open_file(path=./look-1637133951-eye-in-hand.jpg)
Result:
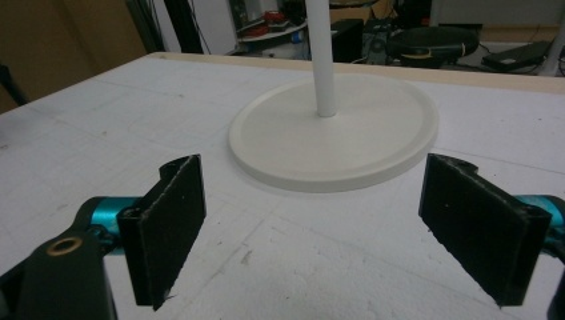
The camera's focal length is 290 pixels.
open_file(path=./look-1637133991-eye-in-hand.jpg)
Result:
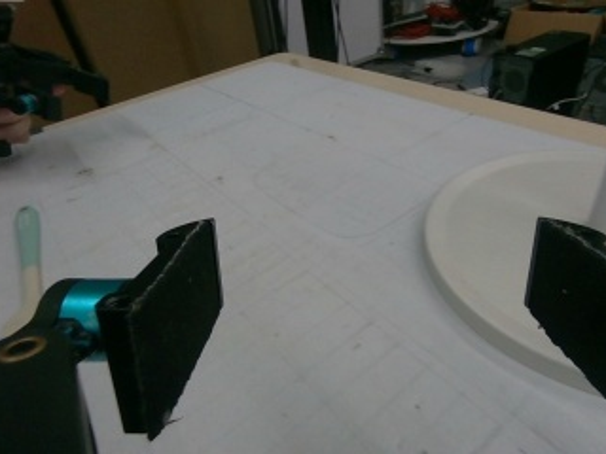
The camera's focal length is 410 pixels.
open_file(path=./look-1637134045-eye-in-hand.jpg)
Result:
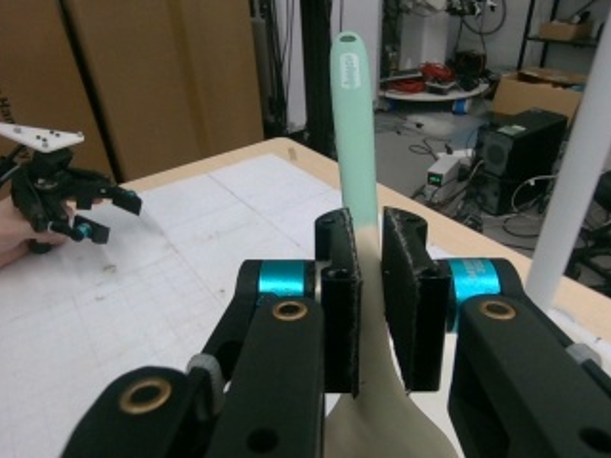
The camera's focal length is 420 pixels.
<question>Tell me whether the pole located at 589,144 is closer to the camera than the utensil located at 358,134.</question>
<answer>No.</answer>
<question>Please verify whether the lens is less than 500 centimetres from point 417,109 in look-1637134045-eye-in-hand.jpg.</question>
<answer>Yes.</answer>
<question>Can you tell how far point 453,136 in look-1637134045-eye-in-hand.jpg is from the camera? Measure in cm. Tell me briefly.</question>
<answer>257 centimetres from the camera.</answer>
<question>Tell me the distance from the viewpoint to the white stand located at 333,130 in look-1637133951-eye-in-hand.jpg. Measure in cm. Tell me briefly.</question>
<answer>Maybe 27 centimetres.</answer>
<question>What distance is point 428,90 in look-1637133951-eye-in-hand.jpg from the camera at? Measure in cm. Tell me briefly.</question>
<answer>32 centimetres from the camera.</answer>
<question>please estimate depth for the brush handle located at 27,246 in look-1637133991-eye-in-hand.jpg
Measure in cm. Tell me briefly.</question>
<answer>Somewhere near 33 centimetres.</answer>
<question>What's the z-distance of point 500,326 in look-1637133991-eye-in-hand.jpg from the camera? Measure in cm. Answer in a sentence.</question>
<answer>The camera is 19 centimetres from point 500,326 in look-1637133991-eye-in-hand.jpg.</answer>
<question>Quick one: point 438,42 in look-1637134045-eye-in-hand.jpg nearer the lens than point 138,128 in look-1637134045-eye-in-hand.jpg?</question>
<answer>No.</answer>
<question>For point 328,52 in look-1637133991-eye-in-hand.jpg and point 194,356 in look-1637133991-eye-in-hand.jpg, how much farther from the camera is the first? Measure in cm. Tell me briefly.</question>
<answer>134 centimetres behind.</answer>
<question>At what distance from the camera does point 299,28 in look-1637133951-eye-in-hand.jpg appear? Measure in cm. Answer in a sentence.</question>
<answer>It's roughly 299 centimetres from the lens.</answer>
